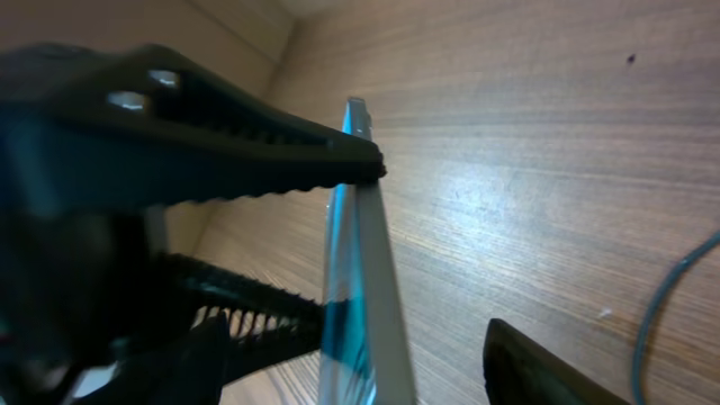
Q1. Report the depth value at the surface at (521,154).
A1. 13.1 in

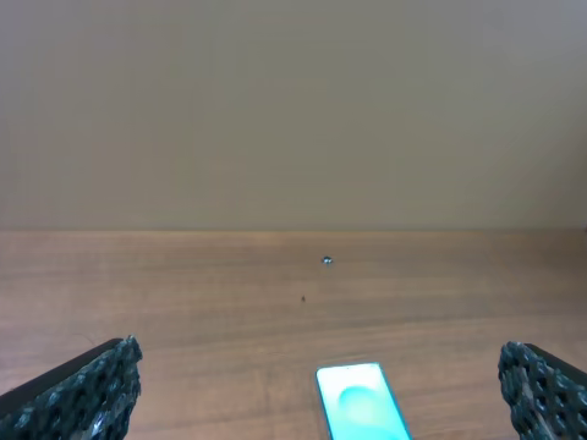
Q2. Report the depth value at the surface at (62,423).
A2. 3.0 in

